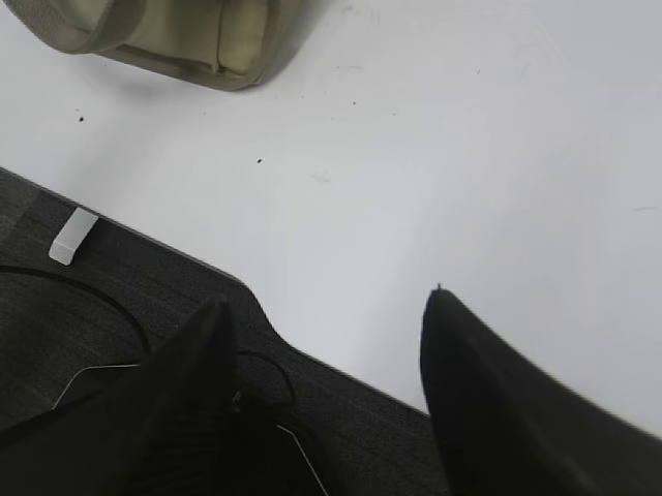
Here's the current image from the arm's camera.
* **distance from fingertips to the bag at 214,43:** 30.1cm
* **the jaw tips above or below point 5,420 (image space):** above
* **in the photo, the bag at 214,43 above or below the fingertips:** above
